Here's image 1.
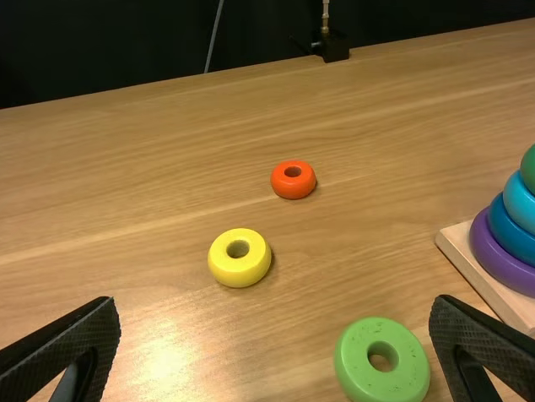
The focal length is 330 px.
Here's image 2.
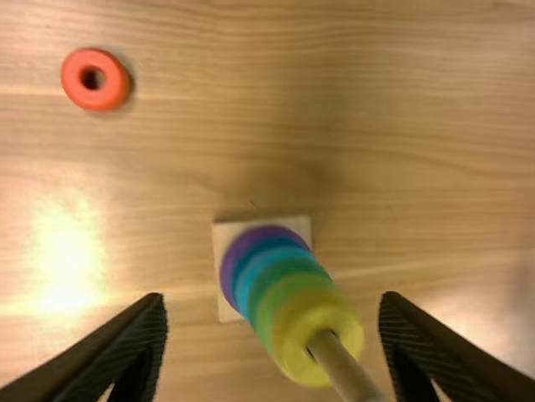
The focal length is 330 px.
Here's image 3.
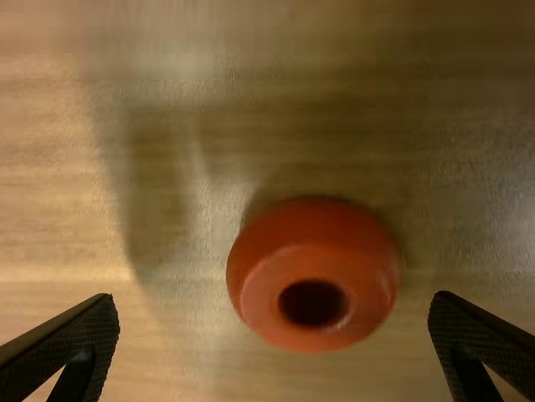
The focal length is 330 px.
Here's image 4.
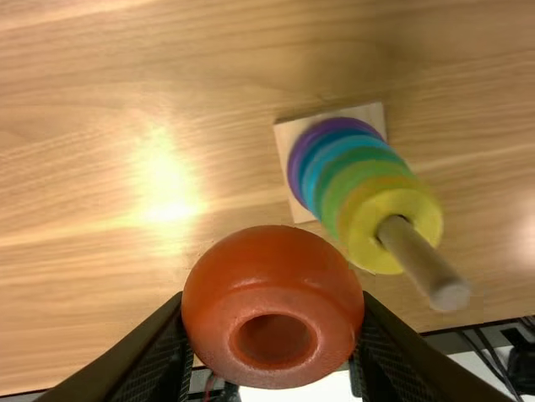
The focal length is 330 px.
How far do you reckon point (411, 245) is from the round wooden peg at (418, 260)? 0.9 centimetres
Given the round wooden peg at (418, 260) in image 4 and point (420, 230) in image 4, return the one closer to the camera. The round wooden peg at (418, 260) in image 4
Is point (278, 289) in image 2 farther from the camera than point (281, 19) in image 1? No
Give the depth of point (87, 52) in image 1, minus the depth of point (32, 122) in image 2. 36.4 centimetres
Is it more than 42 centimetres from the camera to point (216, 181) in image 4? No
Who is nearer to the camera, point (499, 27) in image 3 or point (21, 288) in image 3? Point (499, 27) in image 3
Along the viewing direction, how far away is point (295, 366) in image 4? 8.0 centimetres
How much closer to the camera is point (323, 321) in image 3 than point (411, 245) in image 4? 4.3 centimetres
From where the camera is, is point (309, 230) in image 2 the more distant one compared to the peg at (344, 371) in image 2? Yes
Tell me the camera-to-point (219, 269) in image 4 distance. 7.5 centimetres
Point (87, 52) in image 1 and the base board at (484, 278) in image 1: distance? 69.4 centimetres
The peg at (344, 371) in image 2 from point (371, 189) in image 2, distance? 20.9 centimetres
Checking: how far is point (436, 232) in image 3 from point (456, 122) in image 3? 3.0 centimetres
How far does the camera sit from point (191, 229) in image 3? 9.4 centimetres
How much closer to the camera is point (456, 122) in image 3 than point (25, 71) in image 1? 52.8 centimetres
